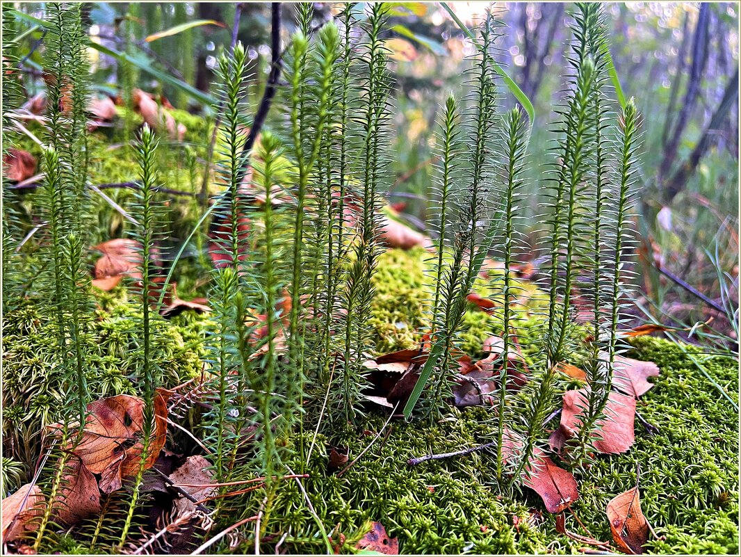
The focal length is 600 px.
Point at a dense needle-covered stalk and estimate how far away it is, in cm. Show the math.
Pixel: (465, 226)
Edges: (427, 413), (489, 12)
Apparent size = sqrt((489 - 427)**2 + (413 - 12)**2) = 406 px
Actual size ~ 17.2 cm
Depth = focal length * actual size / apparent size = 600 * 17.2 / 406 = 25.4 cm
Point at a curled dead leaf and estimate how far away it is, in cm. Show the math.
Pixel: (119, 437)
Edges: (87, 469), (165, 390)
Apparent size = sqrt((165 - 87)**2 + (469 - 390)**2) = 111 px
Actual size ~ 4.6 cm
Depth = focal length * actual size / apparent size = 600 * 4.6 / 111 = 24.9 cm
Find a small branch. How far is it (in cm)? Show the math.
Pixel: (448, 454)
Edges: (406, 463), (495, 444)
Apparent size = sqrt((495 - 406)**2 + (463 - 444)**2) = 91 px
Actual size ~ 3.8 cm
Depth = focal length * actual size / apparent size = 600 * 3.8 / 91 = 25.1 cm
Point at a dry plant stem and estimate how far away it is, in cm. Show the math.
Pixel: (322, 410)
Edges: (307, 461), (336, 356)
Apparent size = sqrt((336 - 307)**2 + (461 - 356)**2) = 109 px
Actual size ~ 4.6 cm
Depth = focal length * actual size / apparent size = 600 * 4.6 / 109 = 25.3 cm
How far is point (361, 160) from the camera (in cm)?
25.1
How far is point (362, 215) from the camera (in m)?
0.26
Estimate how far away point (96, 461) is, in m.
0.24
